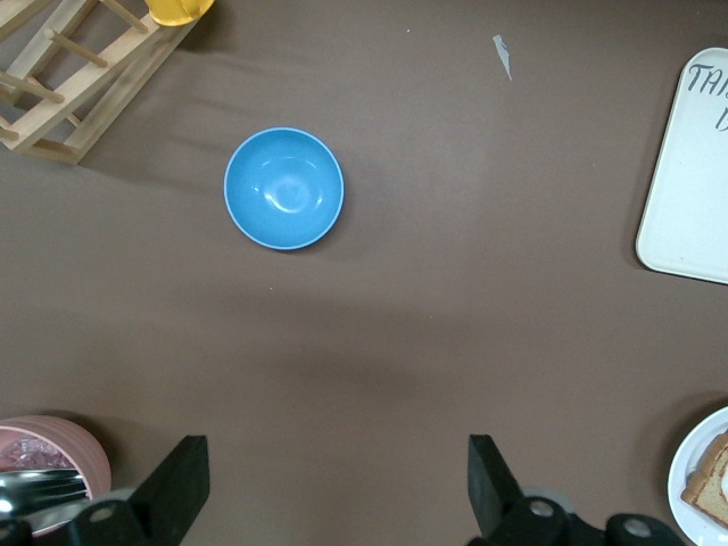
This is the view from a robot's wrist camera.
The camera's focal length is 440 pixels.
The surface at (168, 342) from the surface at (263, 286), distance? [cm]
Best guess: 14.6 cm.
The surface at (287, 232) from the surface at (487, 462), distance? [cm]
Best guess: 44.0 cm.
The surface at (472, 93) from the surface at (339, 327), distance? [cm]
Best guess: 32.8 cm.
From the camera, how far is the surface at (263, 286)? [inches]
That's 21.9 in.
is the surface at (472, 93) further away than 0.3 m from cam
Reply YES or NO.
YES
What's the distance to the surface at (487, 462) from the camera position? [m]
Estimated at 0.128 m.
